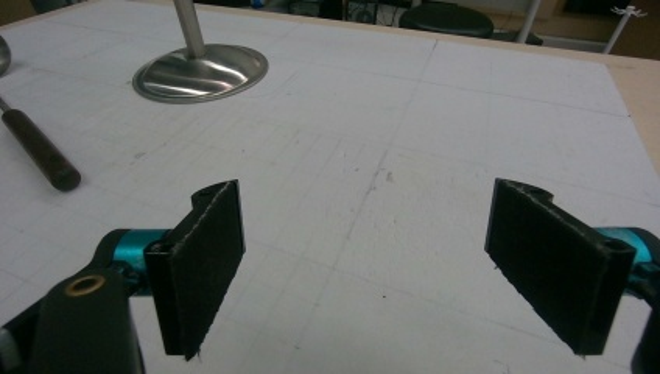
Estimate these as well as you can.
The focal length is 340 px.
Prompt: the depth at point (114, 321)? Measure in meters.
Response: 0.050 meters or so.

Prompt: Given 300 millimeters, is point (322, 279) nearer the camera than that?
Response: Yep

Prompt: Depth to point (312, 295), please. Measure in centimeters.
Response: I'd say 18.3 centimeters.

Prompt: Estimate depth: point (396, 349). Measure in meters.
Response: About 0.162 meters from the camera.

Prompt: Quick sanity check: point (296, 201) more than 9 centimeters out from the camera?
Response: Yep

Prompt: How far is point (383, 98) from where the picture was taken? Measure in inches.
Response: It's roughly 13.2 inches from the lens.

